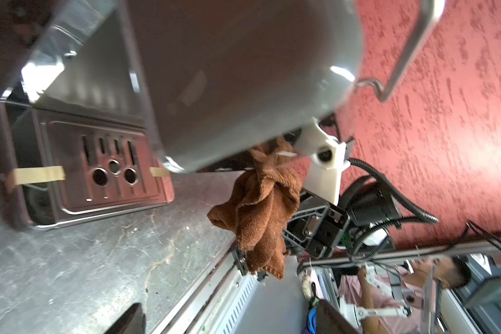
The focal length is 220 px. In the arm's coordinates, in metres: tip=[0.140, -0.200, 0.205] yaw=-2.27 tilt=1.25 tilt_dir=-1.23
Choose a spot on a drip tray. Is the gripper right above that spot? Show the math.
Drip tray: pixel (102, 153)
Going straight down, the gripper lands at: (41, 313)
Offset right in the picture ≈ -0.006 m, ignoring height (the point only appears right of the landing spot because of the viewpoint)
Offset up in the picture ≈ 0.145 m
Picture right, in the arm's axes = (cos(yaw), sin(yaw)) = (cos(-2.27), sin(-2.27)) = (-0.644, -0.765)
Picture up, in the arm's axes = (-sin(yaw), cos(yaw)) = (0.765, -0.644)
Move = offset right · picture right + offset up · picture up = -0.006 · (-0.644, -0.765) + 0.145 · (0.765, -0.644) = (0.115, -0.089) m
New position = tip + move = (0.140, -0.200) + (0.115, -0.089) = (0.255, -0.289) m
Distance to move = √(0.115² + (-0.089)²) = 0.145 m
Lined up (within 0.02 m)? 0.145 ≥ 0.02, so no
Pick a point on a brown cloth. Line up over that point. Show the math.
Brown cloth: pixel (259, 209)
Going straight down, the gripper lands at: (41, 313)
Offset right in the picture ≈ 0.094 m
Offset up in the picture ≈ 0.086 m
Picture right, in the arm's axes = (cos(yaw), sin(yaw)) = (cos(-2.27), sin(-2.27)) = (-0.644, -0.765)
Picture up, in the arm's axes = (-sin(yaw), cos(yaw)) = (0.765, -0.644)
Move = offset right · picture right + offset up · picture up = 0.094 · (-0.644, -0.765) + 0.086 · (0.765, -0.644) = (0.005, -0.127) m
New position = tip + move = (0.140, -0.200) + (0.005, -0.127) = (0.145, -0.327) m
Distance to move = √(0.005² + (-0.127)²) = 0.127 m
Lined up before moving (within 0.02 m)? 0.127 ≥ 0.02, so no
